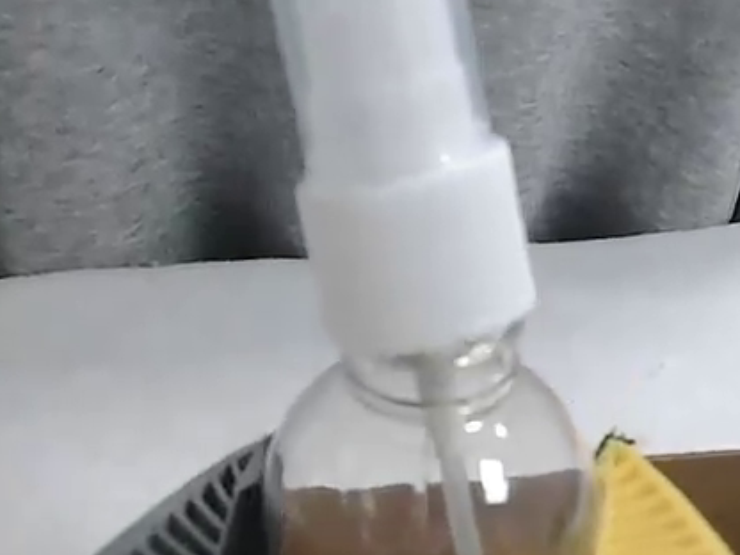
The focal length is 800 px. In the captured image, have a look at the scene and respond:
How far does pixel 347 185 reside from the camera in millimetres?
81

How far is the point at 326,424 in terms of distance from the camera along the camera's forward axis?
0.094m

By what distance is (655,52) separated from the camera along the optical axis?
27.1cm

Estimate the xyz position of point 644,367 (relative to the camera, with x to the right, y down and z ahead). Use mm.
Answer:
(85, 28, 251)

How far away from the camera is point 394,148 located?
0.080 m

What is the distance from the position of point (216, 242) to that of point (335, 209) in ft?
0.701

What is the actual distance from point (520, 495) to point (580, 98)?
0.208 m

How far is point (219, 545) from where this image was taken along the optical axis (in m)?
0.095

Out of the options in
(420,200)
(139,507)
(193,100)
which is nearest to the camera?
(420,200)

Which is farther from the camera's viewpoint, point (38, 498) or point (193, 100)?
point (193, 100)

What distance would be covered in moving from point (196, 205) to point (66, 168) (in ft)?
0.146

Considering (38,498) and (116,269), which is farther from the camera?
(116,269)

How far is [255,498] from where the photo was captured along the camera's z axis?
0.351ft

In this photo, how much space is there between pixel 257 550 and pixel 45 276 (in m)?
0.201

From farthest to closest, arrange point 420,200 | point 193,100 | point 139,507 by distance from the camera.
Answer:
1. point 193,100
2. point 139,507
3. point 420,200

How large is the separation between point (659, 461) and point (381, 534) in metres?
0.081

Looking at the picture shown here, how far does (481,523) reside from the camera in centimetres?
9.1

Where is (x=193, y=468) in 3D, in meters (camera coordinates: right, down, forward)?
(-0.048, 0.052, 0.216)

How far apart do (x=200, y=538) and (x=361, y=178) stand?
48mm

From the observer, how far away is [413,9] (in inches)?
3.16

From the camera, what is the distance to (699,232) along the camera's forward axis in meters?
0.310

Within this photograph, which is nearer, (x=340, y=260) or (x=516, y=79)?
(x=340, y=260)

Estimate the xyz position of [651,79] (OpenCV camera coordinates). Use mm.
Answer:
(94, -66, 277)
